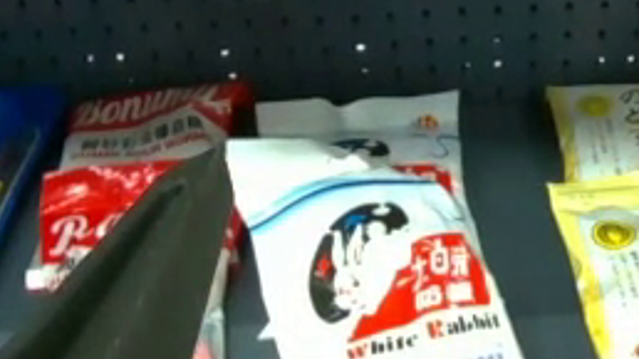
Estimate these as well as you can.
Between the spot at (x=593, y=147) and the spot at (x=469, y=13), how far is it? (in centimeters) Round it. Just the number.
12
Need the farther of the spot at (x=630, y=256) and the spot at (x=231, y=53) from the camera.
spot at (x=231, y=53)
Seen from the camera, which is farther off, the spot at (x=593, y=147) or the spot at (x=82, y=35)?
spot at (x=82, y=35)
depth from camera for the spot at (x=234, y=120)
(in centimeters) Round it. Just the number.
59
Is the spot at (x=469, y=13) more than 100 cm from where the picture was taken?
No
